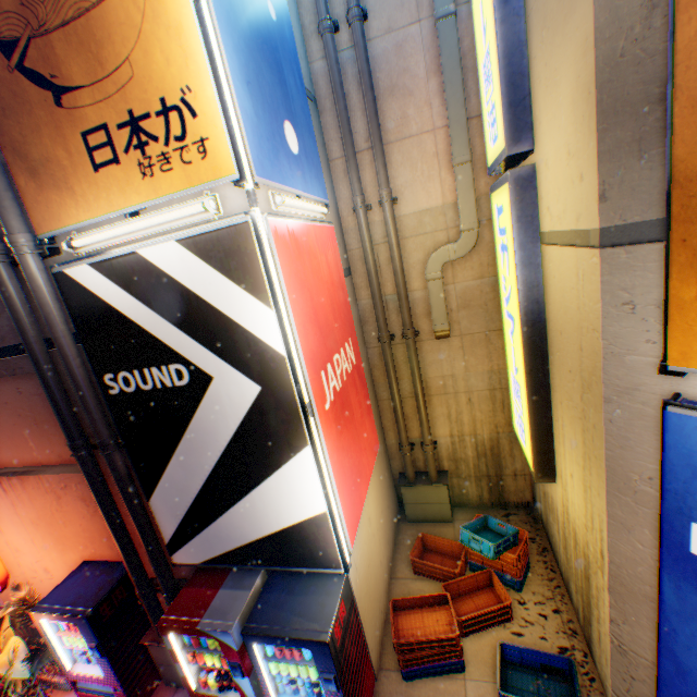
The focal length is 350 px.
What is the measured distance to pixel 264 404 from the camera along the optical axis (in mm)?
3930

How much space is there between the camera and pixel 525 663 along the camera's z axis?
16.1 feet

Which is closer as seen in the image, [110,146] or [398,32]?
[110,146]

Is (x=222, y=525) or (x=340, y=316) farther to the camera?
(x=340, y=316)

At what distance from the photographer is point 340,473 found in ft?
15.3

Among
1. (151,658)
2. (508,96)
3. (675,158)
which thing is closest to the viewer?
(675,158)

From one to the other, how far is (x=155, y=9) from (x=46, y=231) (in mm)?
2528

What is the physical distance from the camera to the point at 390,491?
305 inches

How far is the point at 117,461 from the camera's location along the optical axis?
4.56m

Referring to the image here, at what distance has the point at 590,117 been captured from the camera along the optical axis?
2.73 meters

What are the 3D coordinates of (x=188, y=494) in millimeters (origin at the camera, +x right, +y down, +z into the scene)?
(-2121, 1947, 4633)

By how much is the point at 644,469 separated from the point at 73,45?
651cm

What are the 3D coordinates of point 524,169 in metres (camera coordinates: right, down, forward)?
(2.17, -2.21, 4.31)

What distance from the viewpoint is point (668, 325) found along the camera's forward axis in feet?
8.26

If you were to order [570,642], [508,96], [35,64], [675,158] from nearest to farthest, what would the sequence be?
[675,158] → [35,64] → [508,96] → [570,642]

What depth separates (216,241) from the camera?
11.4ft

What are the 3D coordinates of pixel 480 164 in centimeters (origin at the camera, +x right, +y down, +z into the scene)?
(227, -315, 598)

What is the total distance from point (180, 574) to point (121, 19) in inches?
272

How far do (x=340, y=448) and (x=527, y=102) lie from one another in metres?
4.86

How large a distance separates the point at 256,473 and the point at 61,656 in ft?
15.3

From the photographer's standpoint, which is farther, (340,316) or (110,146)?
(340,316)

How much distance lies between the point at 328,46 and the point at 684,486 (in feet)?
23.9

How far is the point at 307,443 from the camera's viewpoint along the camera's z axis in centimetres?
395
